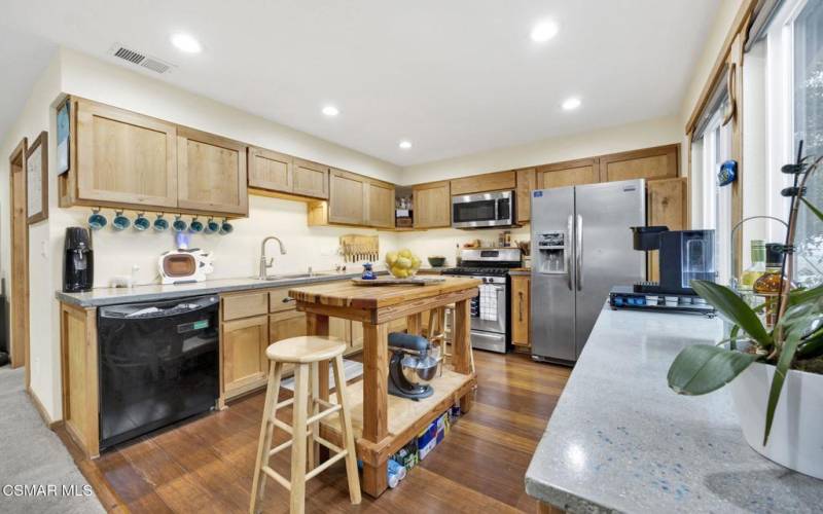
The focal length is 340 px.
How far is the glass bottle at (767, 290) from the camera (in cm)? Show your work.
Endpoints: (778, 243), (766, 324)
Real span ≈ 18.1 cm
Apparent span = √((778 − 766)² + (324 − 243)²) = 82 px
Distance from the camera = focal length × real span ÷ apparent span = 340 × 18.1 ÷ 82 = 75.0 cm
